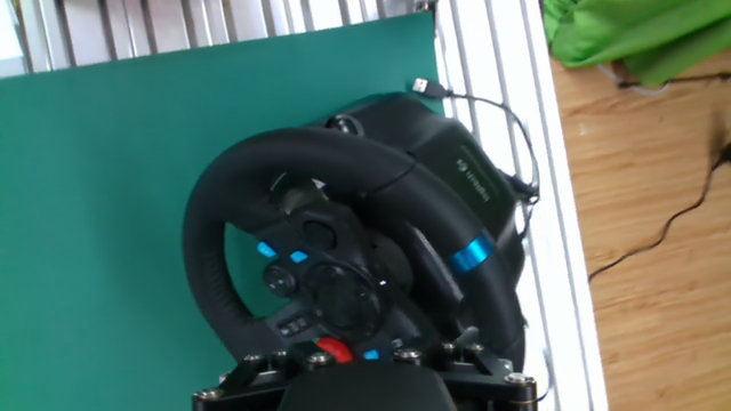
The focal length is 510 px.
Question: What's the difference between how far the surface at (626,38) is and how far the surface at (512,74) is from the camera?
Answer: Close to 79.9 cm.

Question: So is the surface at (697,138) further from the camera than 200 cm, would you say? Reply YES or NO.
Answer: NO

Question: How long would a straight line from the surface at (626,38) to the surface at (634,74) be?
Answer: ~13.4 cm

Question: Say whether the surface at (521,176) is located less than 140 cm from the camera that shot this. Reply YES or NO.
Answer: YES

